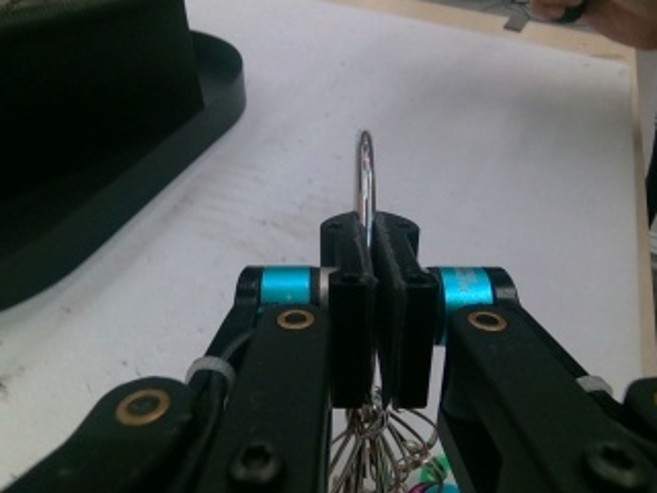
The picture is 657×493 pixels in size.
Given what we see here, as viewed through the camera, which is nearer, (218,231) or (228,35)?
(218,231)

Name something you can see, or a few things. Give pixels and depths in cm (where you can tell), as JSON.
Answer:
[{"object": "large metal ring", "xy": [364, 173]}, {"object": "black oval tray", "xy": [128, 196], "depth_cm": 25.3}]

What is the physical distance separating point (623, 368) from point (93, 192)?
1.015ft

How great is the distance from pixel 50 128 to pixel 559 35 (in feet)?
1.632

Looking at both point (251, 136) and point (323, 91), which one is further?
point (323, 91)

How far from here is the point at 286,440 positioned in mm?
51

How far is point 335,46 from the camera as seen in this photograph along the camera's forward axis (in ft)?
1.420

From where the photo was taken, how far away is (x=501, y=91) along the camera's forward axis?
38.3 cm

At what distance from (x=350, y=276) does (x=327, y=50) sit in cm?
39.1

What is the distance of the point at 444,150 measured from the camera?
1.053 feet

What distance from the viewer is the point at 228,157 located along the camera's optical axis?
308 millimetres

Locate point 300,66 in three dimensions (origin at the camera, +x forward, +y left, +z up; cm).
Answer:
(40.2, 2.5, 16.2)

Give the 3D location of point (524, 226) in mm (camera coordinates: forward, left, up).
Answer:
(270, -119, 12)

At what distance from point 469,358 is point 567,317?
0.189 metres

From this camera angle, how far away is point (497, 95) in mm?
379

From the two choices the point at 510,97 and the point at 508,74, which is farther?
the point at 508,74

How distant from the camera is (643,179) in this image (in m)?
0.309

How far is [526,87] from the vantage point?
39.0cm
